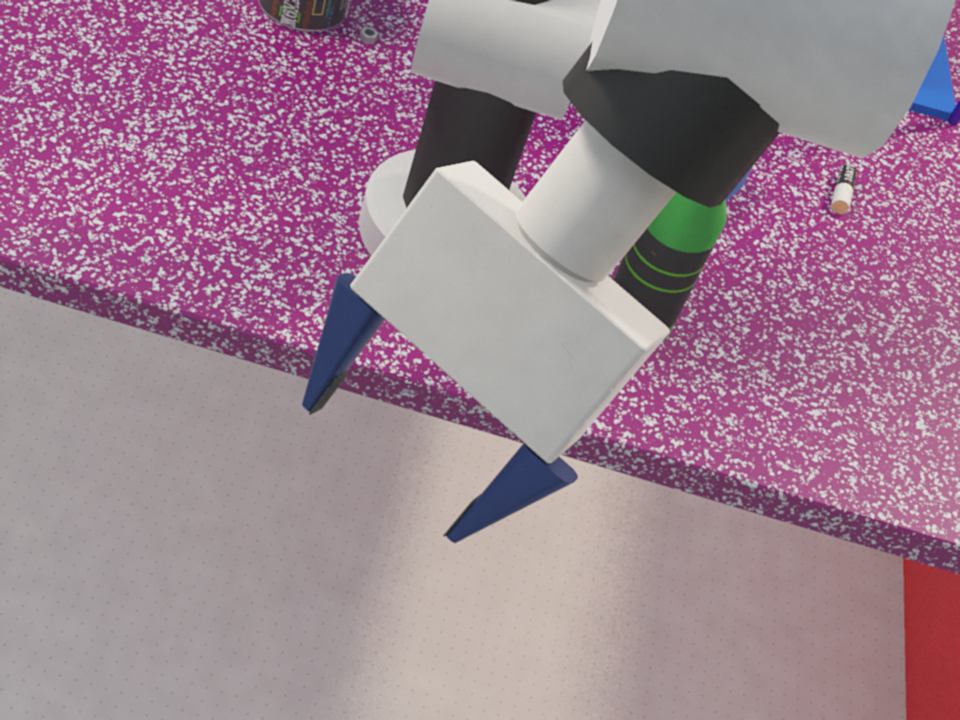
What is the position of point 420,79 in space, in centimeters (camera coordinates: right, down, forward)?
(-4.7, -22.4, 122.3)

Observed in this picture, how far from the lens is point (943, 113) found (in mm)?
1360

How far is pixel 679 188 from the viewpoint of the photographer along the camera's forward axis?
0.518 m

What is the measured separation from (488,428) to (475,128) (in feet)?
0.660

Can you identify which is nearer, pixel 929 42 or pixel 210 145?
pixel 929 42

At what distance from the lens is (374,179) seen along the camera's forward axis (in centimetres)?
108.2

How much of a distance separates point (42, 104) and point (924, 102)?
0.756m

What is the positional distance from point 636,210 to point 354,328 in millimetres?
122

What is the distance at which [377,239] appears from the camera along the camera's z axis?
106.2 centimetres

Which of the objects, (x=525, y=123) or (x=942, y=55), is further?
(x=942, y=55)

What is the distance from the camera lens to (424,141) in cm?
102.6

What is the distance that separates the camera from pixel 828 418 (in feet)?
3.565

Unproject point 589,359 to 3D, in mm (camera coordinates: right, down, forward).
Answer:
(39, 0, 546)

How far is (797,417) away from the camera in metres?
1.080

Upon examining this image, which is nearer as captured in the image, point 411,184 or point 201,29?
point 411,184

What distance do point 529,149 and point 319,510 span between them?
797mm

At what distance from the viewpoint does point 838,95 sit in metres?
0.494
